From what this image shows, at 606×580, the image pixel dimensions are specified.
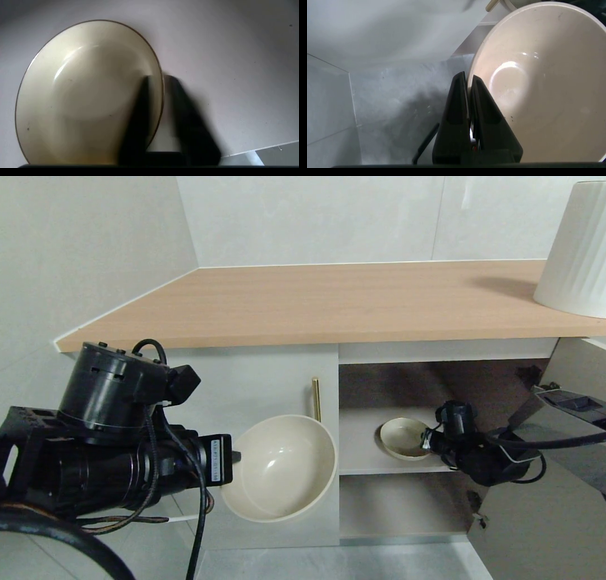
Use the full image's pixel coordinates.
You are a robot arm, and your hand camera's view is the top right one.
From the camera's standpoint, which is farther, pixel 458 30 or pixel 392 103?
pixel 392 103

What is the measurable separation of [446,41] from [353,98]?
1.775 ft

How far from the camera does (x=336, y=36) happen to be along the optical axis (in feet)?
0.826

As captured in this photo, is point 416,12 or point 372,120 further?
point 372,120

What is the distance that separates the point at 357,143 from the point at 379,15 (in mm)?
644

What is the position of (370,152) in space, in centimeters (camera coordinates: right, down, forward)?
(-39.2, 30.6, 67.7)

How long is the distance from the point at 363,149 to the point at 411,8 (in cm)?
70.1

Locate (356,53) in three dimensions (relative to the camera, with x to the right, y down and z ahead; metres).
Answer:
(-0.233, -0.077, 0.345)

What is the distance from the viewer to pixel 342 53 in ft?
1.083

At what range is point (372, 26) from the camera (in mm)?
247

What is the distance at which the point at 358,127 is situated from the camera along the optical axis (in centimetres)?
66.8

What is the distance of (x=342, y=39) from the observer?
26.6cm

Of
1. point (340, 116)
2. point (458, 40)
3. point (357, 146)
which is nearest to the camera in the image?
point (458, 40)

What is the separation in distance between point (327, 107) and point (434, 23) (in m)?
0.468

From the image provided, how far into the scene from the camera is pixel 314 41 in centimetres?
25.5

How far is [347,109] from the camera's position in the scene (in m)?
0.616

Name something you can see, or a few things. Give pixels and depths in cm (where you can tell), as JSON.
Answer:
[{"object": "bowl", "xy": [540, 84]}, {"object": "grey floor", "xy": [391, 93], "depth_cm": 71.9}]

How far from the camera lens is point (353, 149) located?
2.005 feet
